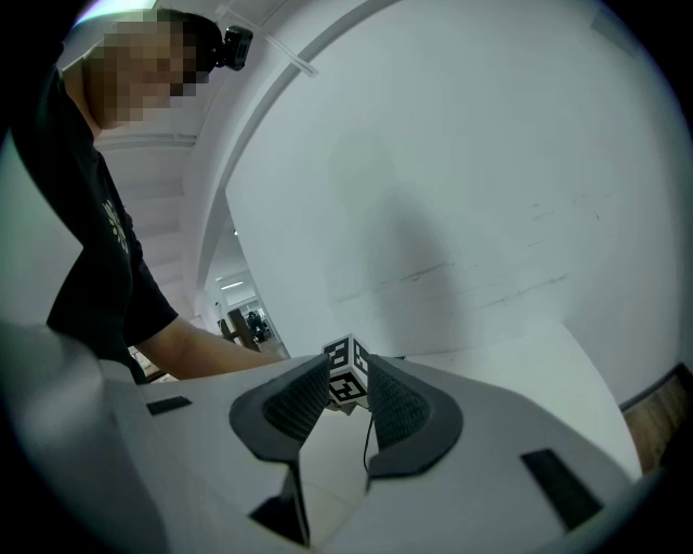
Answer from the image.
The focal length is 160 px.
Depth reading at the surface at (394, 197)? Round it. 45 cm
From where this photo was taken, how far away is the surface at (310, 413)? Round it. 8 cm
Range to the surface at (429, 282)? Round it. 46 cm
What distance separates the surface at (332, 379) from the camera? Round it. 20 cm
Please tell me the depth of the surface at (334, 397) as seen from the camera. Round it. 21 cm
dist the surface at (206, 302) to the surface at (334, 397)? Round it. 544 cm
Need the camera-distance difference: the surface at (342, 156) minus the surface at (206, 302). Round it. -328 cm
